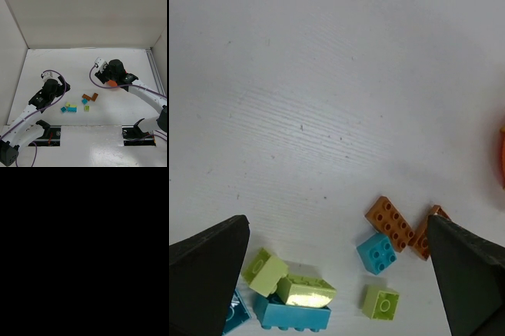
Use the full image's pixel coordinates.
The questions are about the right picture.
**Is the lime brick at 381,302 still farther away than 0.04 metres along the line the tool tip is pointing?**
no

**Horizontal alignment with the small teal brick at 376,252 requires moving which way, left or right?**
right

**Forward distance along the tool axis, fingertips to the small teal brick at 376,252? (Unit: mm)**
67 millimetres

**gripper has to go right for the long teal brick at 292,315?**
no

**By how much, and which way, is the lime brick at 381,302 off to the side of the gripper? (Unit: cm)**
4.3 centimetres to the right

